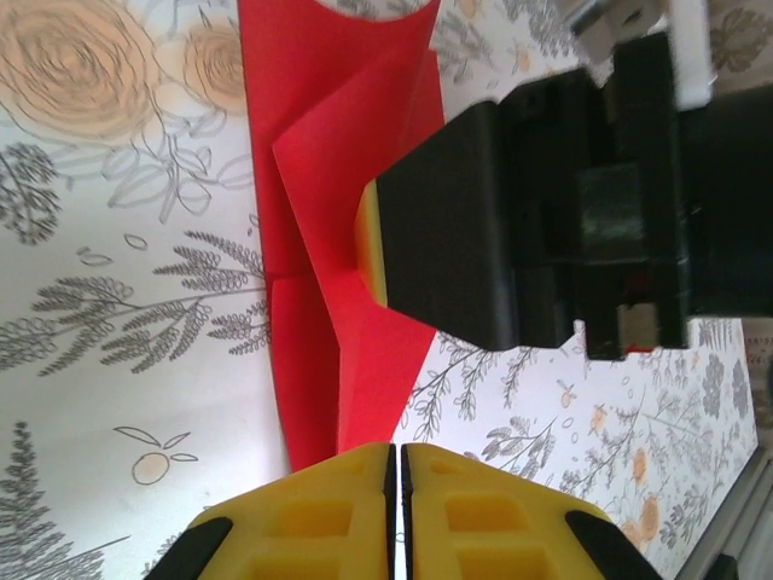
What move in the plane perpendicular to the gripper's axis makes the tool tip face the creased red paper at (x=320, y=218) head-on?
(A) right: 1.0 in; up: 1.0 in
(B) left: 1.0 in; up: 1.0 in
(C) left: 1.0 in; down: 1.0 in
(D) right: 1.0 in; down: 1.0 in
B
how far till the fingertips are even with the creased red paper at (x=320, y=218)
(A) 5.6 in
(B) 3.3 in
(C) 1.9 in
B
